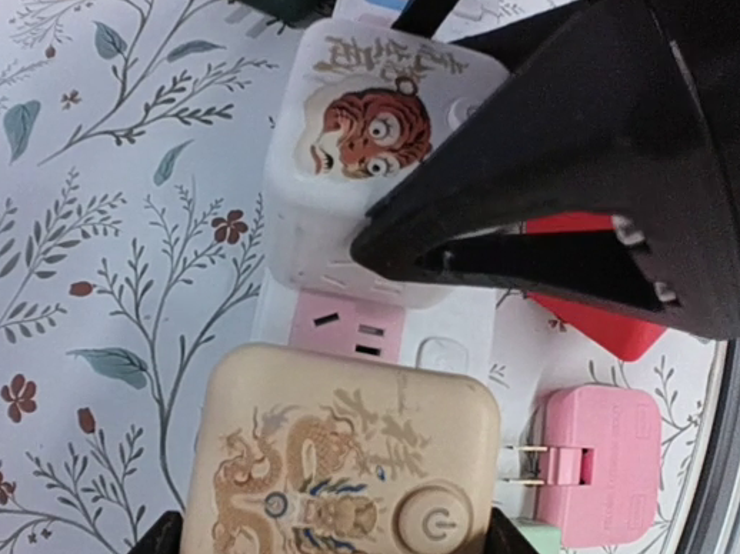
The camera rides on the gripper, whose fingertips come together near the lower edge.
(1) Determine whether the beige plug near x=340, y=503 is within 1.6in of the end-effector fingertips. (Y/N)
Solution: Y
